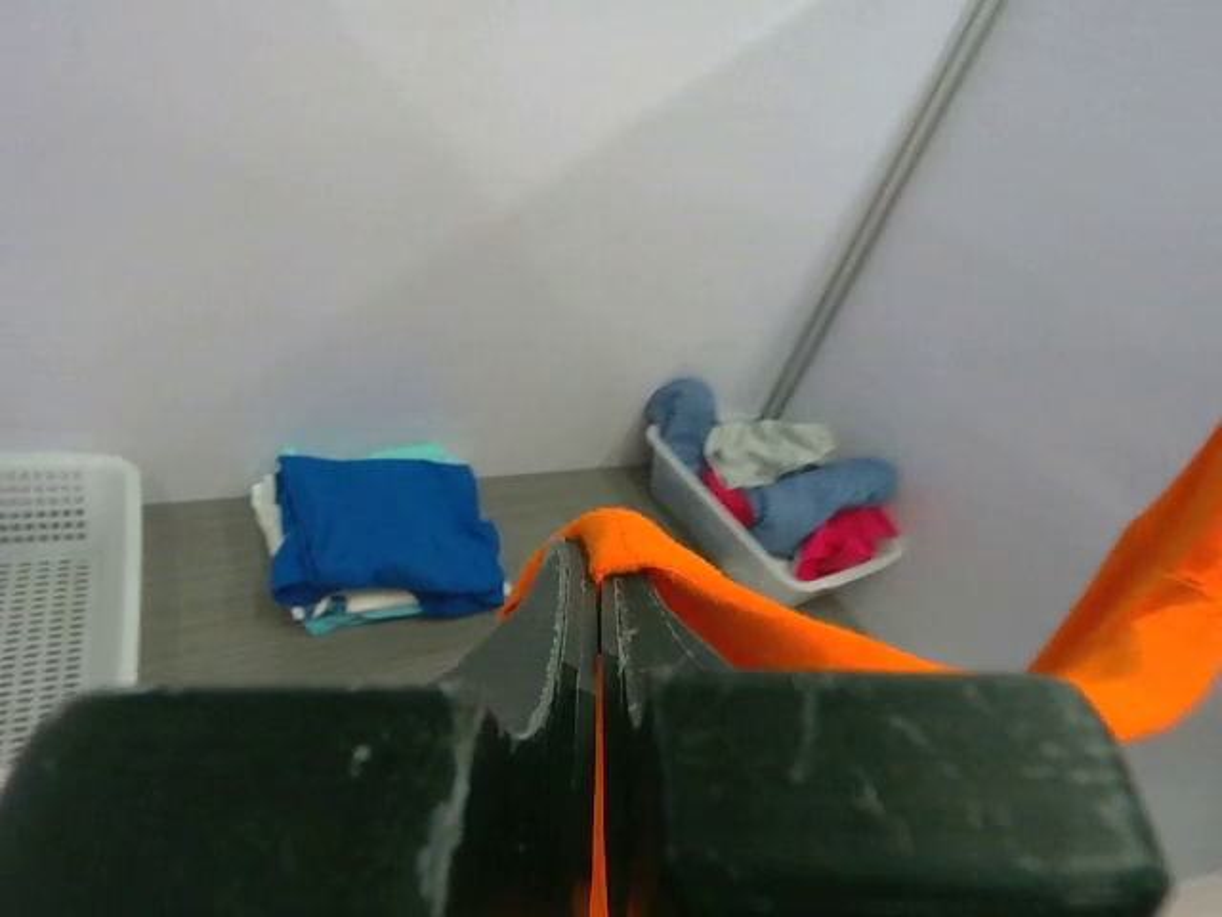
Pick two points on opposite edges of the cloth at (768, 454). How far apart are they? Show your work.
True span ≈ 17.7 cm
Endpoints: (705, 454), (829, 454)
Span in pixels = 829 − 705 = 124 px
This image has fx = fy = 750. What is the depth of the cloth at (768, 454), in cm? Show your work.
Depth = focal length × true span ÷ span in pixels = 750 × 17.7 ÷ 124 = 107.1 cm
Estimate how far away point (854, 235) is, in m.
1.091
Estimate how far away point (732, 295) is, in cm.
105.9
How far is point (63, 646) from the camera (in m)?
0.675
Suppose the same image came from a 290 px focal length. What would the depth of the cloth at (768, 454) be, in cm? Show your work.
Depth = focal length × true span ÷ span in pixels = 290 × 17.7 ÷ 124 = 41.4 cm
